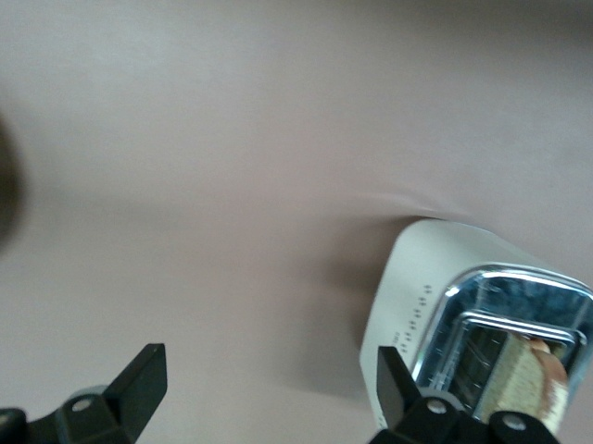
How far is the surface at [379, 300] located from the toaster at pixel [435, 297]? Answer: 14.7cm.
What's the range from the camera to the surface at [325, 325]? Answer: 50.8cm.
distance the surface at [309, 319] and the bread at pixel [530, 381] Answer: 27.4cm.
